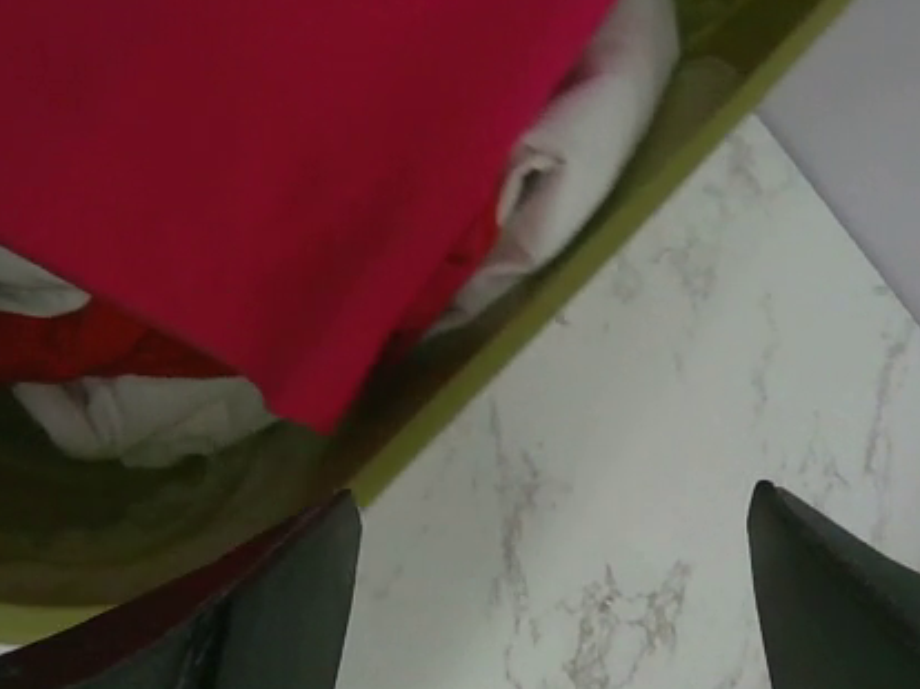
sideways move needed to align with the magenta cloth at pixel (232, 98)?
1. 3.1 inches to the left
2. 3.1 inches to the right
1
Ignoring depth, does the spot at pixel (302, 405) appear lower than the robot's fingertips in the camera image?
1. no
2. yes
1
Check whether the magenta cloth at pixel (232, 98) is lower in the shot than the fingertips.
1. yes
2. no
2
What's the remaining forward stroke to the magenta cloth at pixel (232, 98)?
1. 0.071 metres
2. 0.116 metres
2
